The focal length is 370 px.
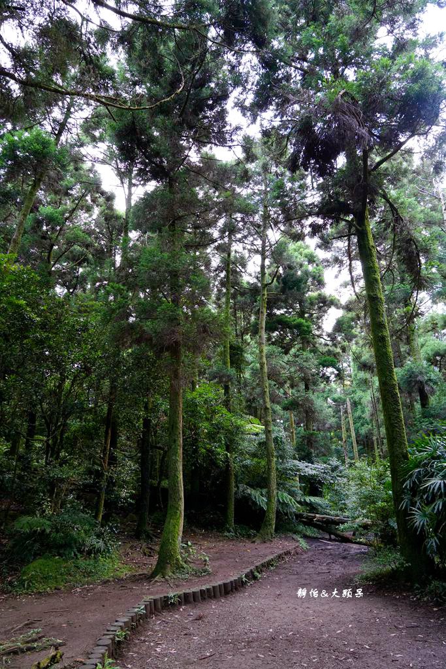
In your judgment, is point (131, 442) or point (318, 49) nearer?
point (318, 49)

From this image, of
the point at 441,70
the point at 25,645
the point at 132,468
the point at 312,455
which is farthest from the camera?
the point at 312,455

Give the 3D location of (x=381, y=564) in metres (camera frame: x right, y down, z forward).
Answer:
(2.58, 3.75, 5.96)

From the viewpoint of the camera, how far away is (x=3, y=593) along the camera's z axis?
5.34 meters

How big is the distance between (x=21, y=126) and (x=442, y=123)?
6.59 meters

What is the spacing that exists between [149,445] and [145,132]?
700 cm

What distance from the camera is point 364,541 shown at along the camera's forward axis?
925 centimetres

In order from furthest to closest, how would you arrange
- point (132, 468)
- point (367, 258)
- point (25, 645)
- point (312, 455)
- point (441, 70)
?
point (312, 455), point (132, 468), point (367, 258), point (441, 70), point (25, 645)

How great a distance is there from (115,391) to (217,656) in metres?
5.19

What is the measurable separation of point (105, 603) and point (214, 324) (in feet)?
15.1

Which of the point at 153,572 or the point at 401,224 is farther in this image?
the point at 401,224

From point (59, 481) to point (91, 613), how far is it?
2.86m

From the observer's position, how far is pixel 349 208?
7281 mm

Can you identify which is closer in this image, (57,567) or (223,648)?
(223,648)

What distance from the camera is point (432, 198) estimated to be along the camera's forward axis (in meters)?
17.2

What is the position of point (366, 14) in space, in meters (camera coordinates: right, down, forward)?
(2.35, -5.23, 5.98)

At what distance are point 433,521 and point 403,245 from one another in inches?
198

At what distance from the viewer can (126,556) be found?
745 cm

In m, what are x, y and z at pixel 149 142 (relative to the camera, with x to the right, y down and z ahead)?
(-1.53, -3.99, 7.59)

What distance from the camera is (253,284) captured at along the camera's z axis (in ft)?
51.0

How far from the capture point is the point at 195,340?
7004 millimetres

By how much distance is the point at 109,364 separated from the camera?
7477 millimetres

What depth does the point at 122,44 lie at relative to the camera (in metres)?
4.36
